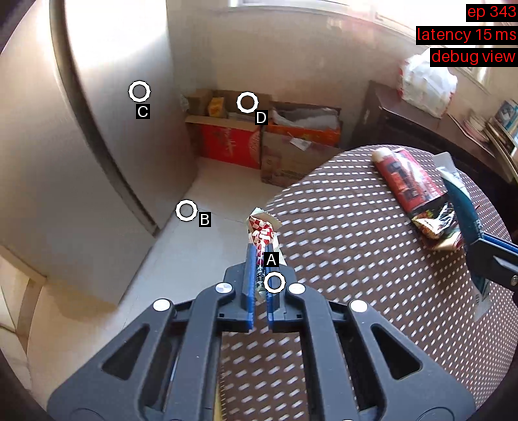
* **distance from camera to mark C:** 0.544m
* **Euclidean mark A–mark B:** 1.040m
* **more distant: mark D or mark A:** mark D
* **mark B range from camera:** 1.039m
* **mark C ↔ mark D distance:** 0.695m
